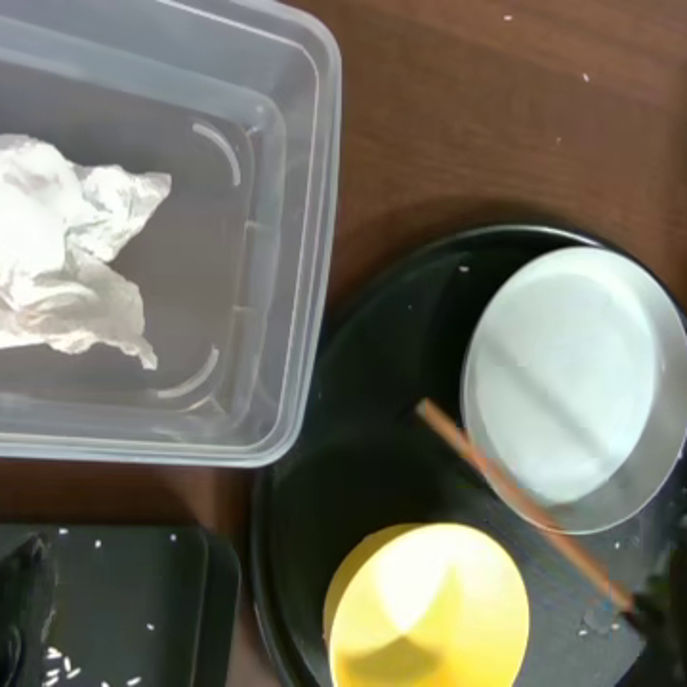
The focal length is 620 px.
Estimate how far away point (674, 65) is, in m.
0.475
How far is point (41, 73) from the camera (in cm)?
30.5
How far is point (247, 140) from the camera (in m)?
0.344
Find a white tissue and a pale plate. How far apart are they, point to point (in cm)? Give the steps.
White tissue: at (31, 250), depth ≈ 27.1 cm
Pale plate: at (575, 384), depth ≈ 42.4 cm
Offset across the image ≈ 29.9 cm
Depth offset = 42.4 − 27.1 = 15.3 cm
Distance = √(offset across the image² + depth offset²) = √(29.9² + 15.3²) = 33.6 cm
